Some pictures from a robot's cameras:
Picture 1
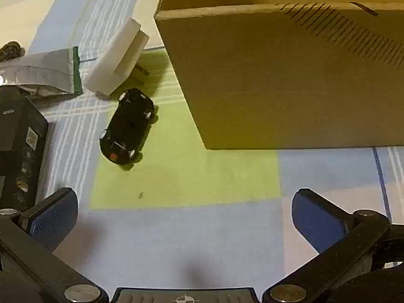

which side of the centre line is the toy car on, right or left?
left
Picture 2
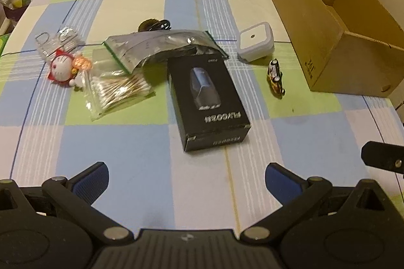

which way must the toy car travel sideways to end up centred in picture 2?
left
